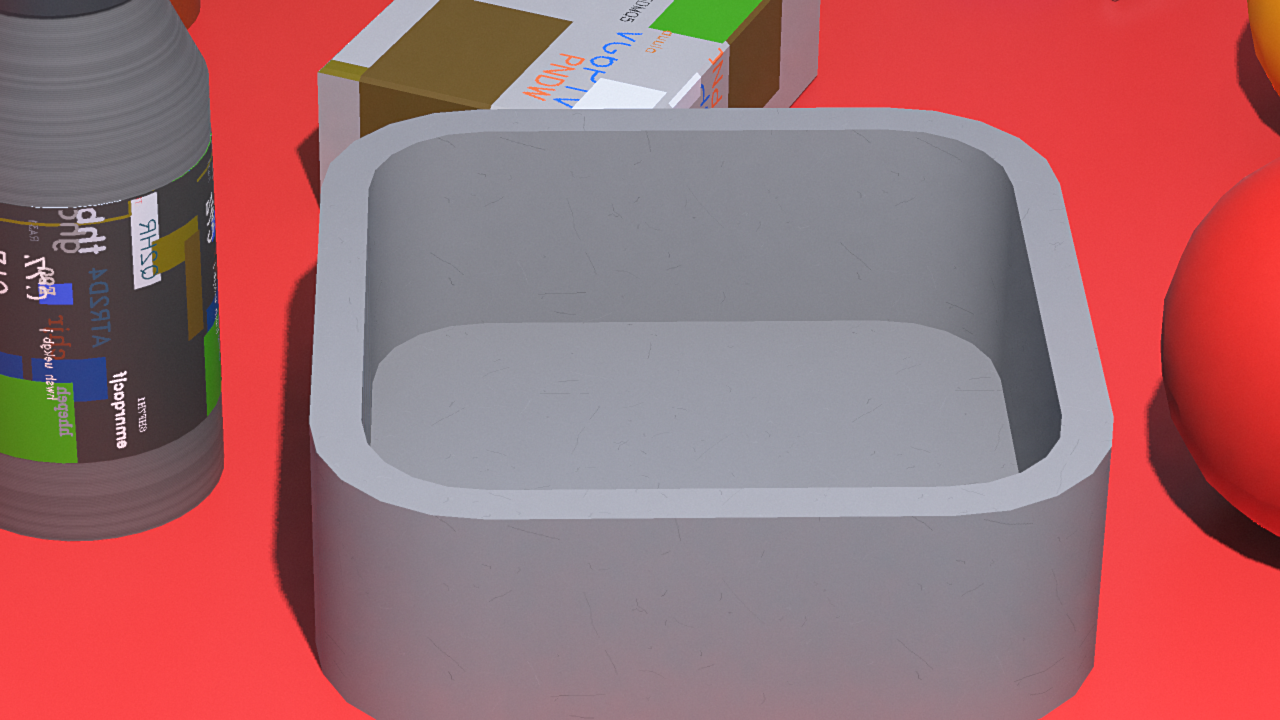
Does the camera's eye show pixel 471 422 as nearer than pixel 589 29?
Yes

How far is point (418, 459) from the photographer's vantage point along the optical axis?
74.7 cm

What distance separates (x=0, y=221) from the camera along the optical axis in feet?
2.301

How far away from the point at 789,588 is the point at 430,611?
2.10 inches

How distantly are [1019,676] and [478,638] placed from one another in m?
0.082

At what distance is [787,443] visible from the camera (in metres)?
0.753

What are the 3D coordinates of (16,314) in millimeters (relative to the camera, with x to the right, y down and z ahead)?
(-97, -7, 710)

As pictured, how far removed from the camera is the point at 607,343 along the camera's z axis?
2.557 feet

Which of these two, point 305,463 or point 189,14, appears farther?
point 189,14

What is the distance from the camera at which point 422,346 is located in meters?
0.778

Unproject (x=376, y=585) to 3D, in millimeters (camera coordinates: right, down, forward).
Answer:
(-39, 34, 677)

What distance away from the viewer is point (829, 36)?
2.898ft

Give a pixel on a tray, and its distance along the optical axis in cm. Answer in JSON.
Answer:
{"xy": [703, 373], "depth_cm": 77.1}

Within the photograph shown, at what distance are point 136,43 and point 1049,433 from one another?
6.03 inches

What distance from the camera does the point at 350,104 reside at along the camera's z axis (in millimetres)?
807

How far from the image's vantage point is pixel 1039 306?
71.9 cm

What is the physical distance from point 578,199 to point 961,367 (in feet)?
0.233

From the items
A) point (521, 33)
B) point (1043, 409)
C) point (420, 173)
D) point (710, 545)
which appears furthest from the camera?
point (521, 33)
